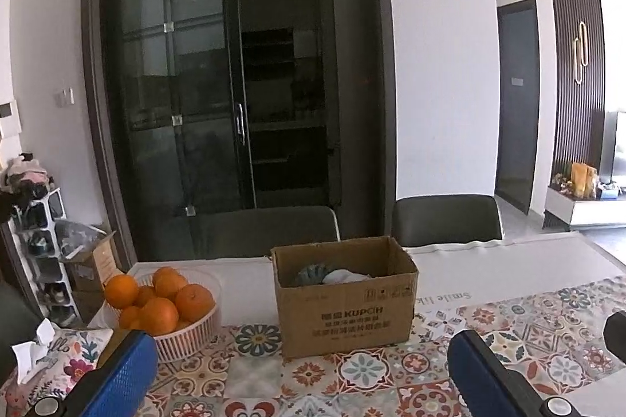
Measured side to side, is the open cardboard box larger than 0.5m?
no

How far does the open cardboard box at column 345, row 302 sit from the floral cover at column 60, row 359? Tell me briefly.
Close to 0.442m.

